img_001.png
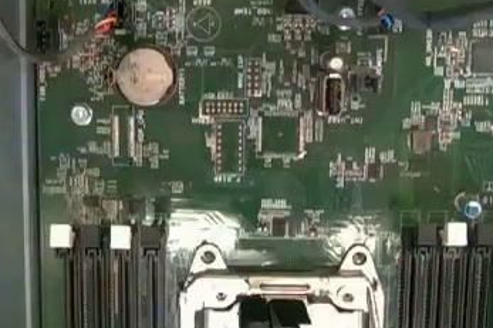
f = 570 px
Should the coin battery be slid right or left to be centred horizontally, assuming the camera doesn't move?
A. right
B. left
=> A.
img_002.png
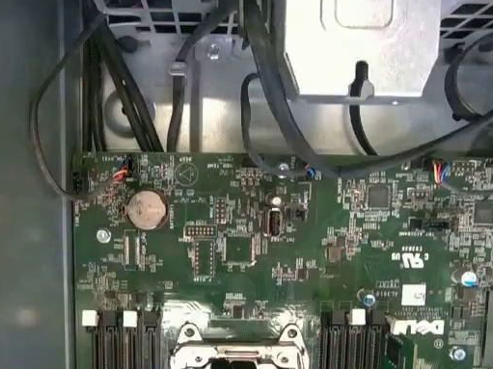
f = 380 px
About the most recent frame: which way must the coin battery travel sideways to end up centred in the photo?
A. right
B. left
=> A.
